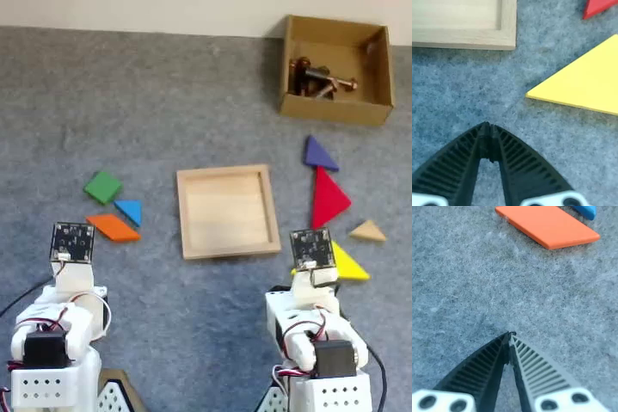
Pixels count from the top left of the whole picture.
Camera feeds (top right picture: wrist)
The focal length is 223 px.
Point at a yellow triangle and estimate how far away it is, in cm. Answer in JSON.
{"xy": [600, 83], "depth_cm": 13.7}
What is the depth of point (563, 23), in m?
0.151
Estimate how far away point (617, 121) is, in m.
0.142
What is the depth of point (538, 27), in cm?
15.0
